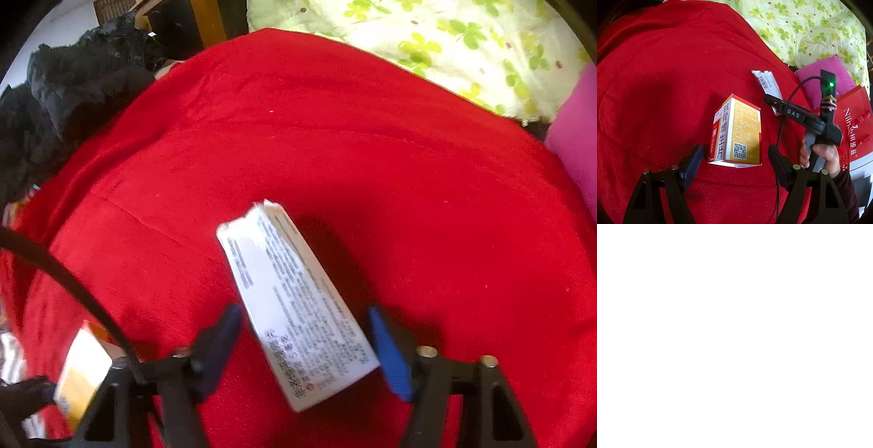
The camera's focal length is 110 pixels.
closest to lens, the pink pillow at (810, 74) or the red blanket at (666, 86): red blanket
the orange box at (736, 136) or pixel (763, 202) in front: orange box at (736, 136)
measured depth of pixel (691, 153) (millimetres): 91
